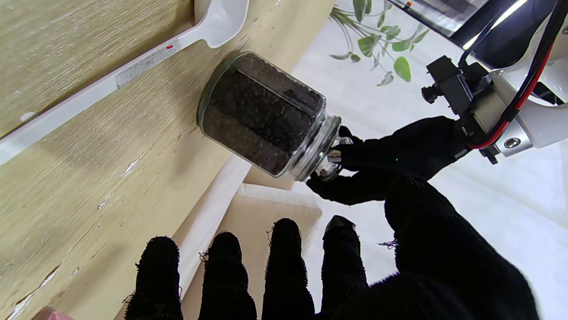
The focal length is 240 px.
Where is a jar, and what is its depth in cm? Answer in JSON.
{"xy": [263, 116], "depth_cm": 25.3}
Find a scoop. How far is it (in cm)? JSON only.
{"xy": [219, 14], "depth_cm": 17.2}
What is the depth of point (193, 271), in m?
0.51
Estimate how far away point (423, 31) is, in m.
0.99
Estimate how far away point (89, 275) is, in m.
0.25
